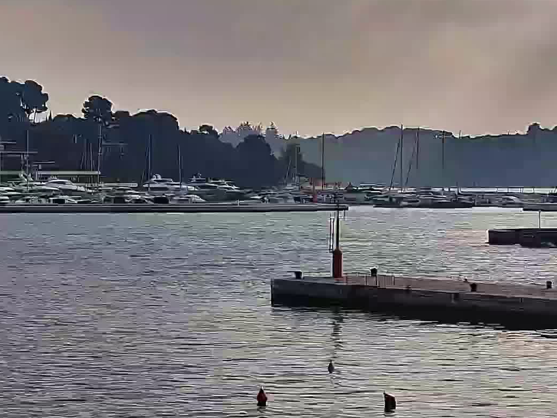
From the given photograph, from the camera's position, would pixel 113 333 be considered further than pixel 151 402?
Yes

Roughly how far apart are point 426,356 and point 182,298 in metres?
24.0

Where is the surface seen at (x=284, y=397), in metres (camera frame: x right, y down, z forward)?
(0.15, 5.05, 35.58)

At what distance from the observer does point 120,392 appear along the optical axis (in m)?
36.2

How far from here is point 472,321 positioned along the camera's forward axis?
172ft

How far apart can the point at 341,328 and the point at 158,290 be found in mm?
21841

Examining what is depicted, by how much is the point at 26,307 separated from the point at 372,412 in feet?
101

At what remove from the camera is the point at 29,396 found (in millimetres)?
35616

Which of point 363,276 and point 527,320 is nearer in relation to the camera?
point 527,320

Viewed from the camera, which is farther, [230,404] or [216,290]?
[216,290]

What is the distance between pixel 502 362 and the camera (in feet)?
139

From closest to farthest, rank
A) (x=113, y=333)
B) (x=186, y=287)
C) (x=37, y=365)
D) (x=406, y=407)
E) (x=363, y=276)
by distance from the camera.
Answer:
(x=406, y=407) < (x=37, y=365) < (x=113, y=333) < (x=363, y=276) < (x=186, y=287)

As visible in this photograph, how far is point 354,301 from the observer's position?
185ft

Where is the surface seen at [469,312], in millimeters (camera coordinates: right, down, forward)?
(7557, 4090, 52849)

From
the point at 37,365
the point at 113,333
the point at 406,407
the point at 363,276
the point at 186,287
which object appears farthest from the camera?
the point at 186,287

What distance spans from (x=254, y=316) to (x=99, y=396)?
2061 centimetres

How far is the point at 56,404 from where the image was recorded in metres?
34.3

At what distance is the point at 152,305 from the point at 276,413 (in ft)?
95.6

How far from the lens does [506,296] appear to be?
52455 mm

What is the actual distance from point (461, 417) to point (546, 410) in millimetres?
2527

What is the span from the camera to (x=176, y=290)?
232ft

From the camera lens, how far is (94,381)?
38.2m

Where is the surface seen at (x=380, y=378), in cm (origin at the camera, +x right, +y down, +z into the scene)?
(300, 500, 3925)
